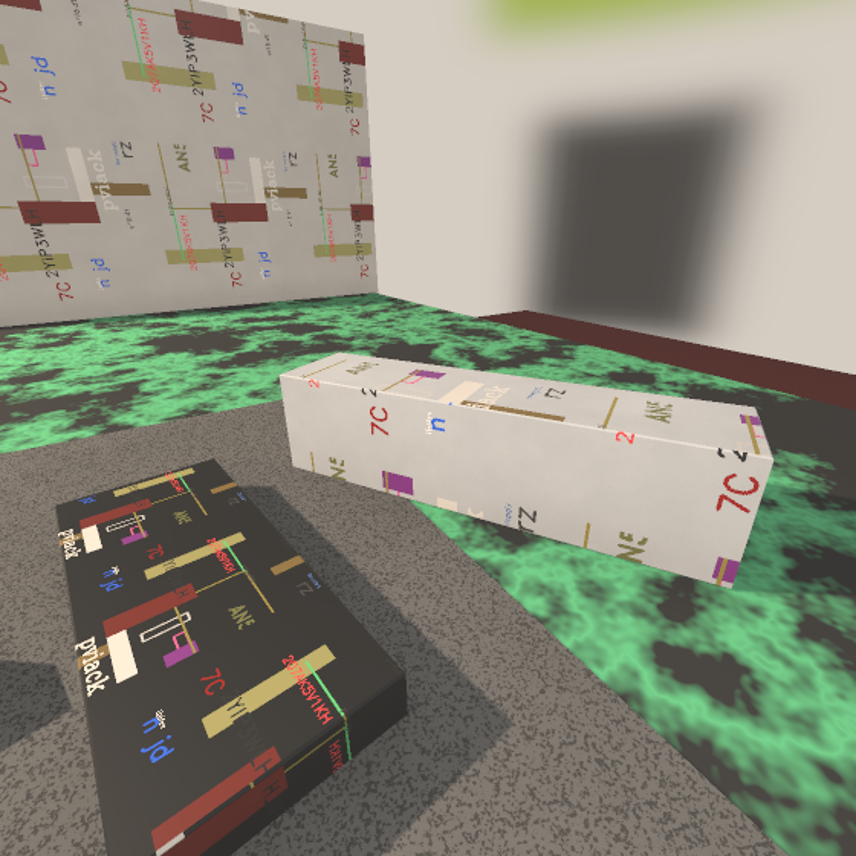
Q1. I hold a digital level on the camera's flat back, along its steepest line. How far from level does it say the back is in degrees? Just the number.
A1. 66

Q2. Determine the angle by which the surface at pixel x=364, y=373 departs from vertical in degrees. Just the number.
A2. 90

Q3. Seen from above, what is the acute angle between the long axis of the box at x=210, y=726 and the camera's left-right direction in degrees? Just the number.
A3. 50

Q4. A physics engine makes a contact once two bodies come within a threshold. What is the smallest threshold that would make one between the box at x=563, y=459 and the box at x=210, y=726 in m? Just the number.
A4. 0.046

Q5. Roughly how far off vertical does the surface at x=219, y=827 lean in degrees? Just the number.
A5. 0

